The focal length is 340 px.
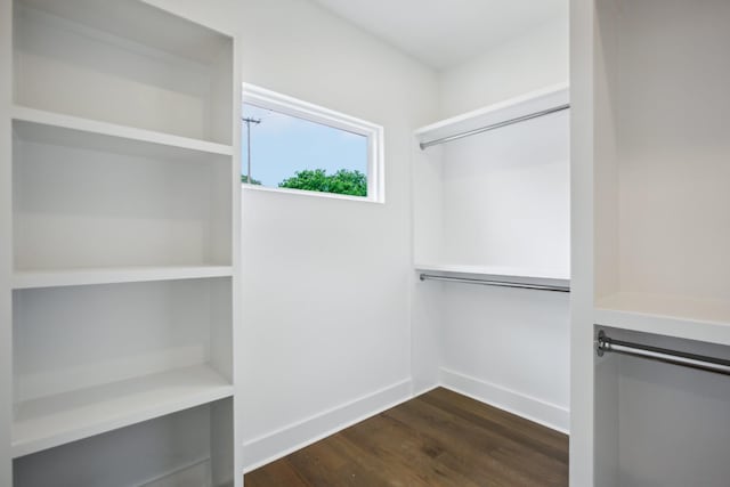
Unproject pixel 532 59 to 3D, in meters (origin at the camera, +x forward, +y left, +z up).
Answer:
(2.25, -1.12, 1.23)

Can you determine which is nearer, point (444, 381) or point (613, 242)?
point (613, 242)

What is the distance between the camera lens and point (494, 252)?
8.08ft

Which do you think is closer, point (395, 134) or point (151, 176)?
point (151, 176)

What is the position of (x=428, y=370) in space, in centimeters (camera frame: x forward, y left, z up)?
(266, -50, -100)

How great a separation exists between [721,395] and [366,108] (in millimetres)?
2144

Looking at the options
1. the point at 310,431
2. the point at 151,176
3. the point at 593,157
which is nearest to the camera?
the point at 593,157

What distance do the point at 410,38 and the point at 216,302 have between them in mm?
2122

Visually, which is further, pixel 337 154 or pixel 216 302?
pixel 337 154

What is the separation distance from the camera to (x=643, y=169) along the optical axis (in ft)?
3.98

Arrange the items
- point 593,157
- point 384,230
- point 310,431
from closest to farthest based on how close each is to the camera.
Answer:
point 593,157
point 310,431
point 384,230

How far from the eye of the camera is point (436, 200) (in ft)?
8.94

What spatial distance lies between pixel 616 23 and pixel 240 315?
70.5 inches

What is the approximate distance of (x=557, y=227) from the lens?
7.00 ft

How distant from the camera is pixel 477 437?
201cm

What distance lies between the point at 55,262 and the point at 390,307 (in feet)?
5.95

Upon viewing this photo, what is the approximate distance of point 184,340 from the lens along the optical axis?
4.79 ft

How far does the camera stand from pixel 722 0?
1.07 meters

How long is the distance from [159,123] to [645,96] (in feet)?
6.14

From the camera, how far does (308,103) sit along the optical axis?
6.47ft

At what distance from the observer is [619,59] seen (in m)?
1.26

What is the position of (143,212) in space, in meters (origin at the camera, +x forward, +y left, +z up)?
(1.37, 0.90, 0.13)

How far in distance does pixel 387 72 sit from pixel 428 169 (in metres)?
0.76
